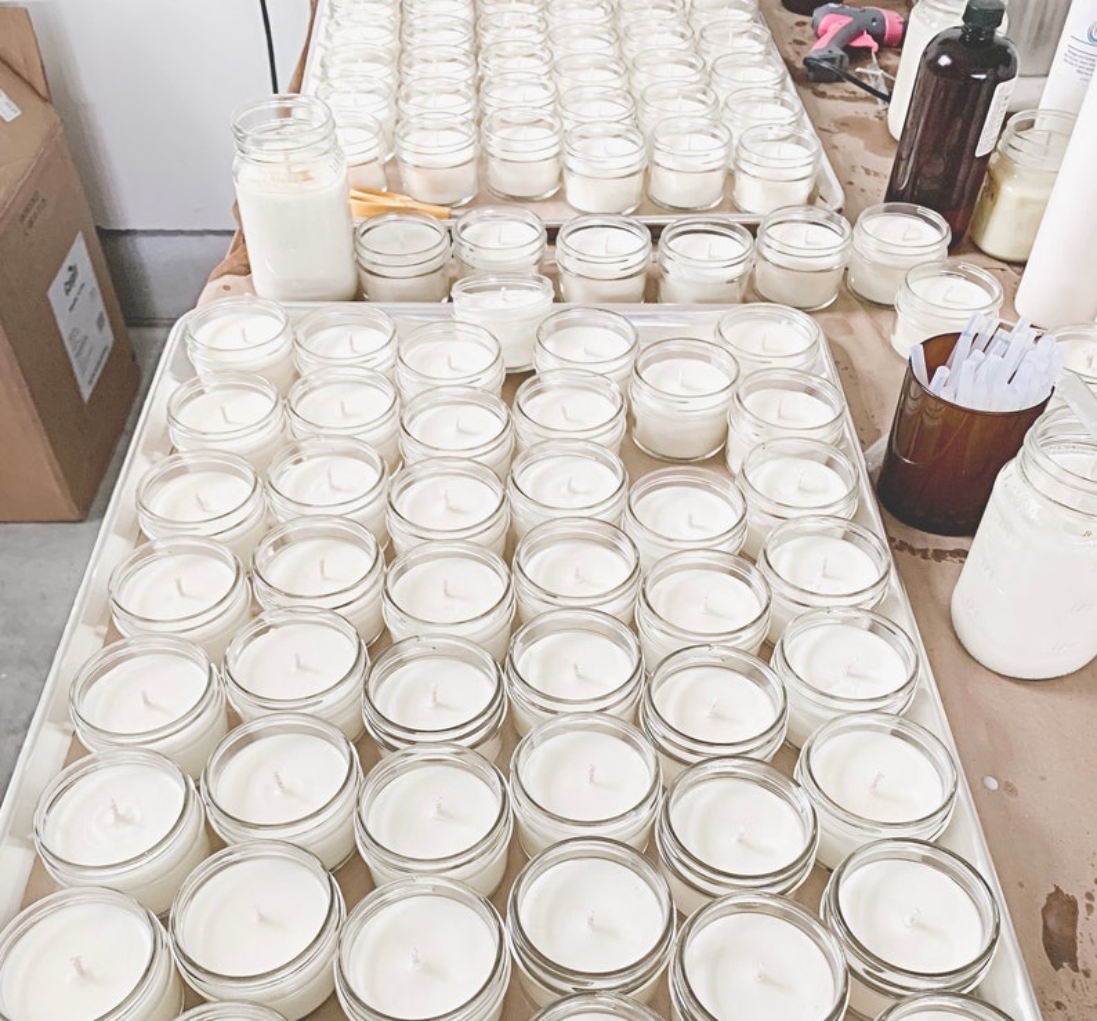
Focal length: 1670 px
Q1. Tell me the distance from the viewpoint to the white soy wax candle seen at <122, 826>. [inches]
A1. approx. 28 inches

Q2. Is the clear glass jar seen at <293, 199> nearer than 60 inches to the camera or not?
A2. yes

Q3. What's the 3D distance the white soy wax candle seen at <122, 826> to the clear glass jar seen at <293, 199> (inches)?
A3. approx. 16 inches

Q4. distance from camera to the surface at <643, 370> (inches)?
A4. approx. 37 inches

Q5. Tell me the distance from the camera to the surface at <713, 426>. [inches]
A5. approx. 36 inches

